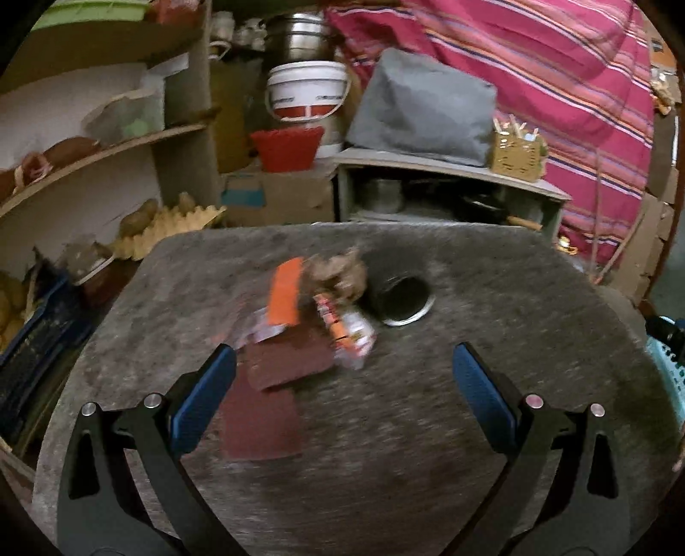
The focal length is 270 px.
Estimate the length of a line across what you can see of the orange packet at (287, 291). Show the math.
Actual span ~ 2.3 cm
Opposite edges: (270, 290), (299, 292)
Span in pixels = sqrt((299 - 270)**2 + (292 - 290)**2) = 29 px
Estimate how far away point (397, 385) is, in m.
0.20
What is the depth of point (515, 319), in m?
0.25
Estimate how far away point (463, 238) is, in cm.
39.5
